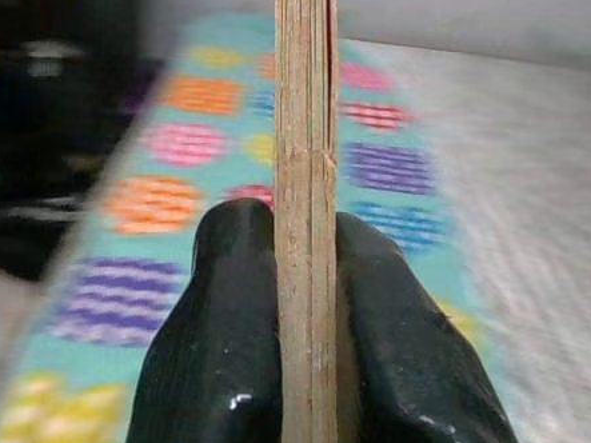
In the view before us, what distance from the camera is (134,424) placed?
6.1cm

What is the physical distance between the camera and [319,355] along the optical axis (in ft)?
0.235

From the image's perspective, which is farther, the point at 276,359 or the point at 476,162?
the point at 476,162

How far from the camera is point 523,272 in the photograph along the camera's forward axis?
0.681 m

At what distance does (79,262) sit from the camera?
1.950ft

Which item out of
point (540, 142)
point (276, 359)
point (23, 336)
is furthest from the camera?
point (540, 142)

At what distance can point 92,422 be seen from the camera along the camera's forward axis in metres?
0.446

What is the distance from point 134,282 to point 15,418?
0.184 metres

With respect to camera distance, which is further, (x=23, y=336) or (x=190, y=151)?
(x=190, y=151)

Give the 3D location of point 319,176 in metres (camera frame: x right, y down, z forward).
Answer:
(0.003, -0.006, 0.079)

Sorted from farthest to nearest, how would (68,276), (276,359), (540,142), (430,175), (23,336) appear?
(540,142), (430,175), (68,276), (23,336), (276,359)

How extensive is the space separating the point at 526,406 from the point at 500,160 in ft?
1.571

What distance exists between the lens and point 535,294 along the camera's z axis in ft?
2.141

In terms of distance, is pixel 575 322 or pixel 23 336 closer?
pixel 23 336

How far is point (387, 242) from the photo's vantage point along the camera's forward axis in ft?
0.276

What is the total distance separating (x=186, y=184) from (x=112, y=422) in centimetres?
35.3

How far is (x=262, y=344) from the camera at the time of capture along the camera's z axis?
6.3 centimetres

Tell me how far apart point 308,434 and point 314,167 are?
0.118ft

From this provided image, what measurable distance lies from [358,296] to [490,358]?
0.545 meters

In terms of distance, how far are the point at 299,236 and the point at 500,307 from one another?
604 millimetres

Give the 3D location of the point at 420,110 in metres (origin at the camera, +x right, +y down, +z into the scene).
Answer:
(0.232, -0.207, 1.019)

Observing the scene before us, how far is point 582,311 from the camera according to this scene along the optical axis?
640 millimetres

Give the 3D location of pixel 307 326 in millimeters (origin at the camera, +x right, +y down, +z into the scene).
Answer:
(2, 14, 72)
